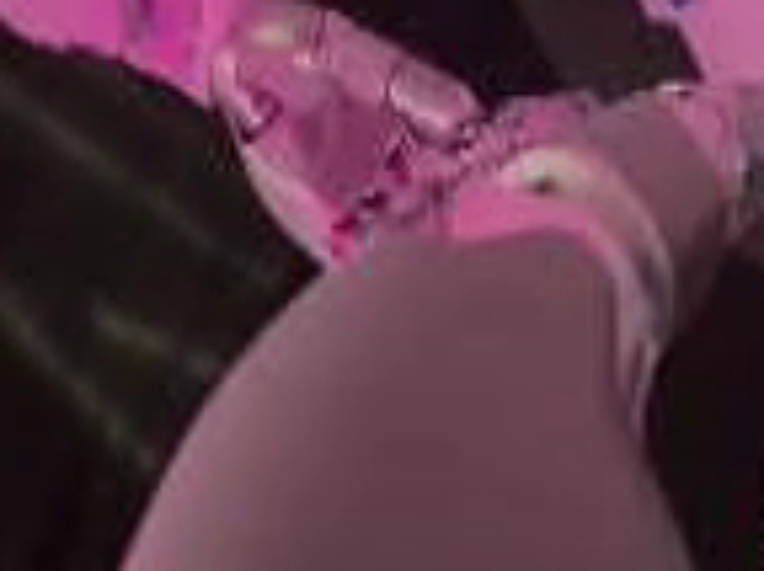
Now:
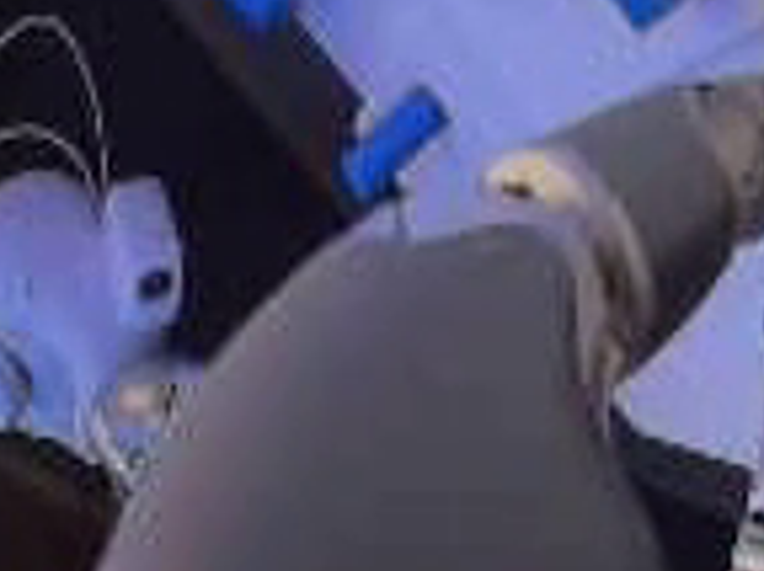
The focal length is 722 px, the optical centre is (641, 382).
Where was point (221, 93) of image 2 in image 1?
out of view
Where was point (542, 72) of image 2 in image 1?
out of view
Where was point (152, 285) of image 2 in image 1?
out of view
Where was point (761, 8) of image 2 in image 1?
out of view
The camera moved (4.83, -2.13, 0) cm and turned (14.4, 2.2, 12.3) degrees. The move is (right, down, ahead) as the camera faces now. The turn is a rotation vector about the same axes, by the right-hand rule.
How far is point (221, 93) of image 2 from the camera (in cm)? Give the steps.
Same point in image 1: out of view, so can't triangulate
Depth: about 58.9 cm
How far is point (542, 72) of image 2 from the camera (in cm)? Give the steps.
Same point in image 1: out of view, so can't triangulate
Depth: about 19.5 cm
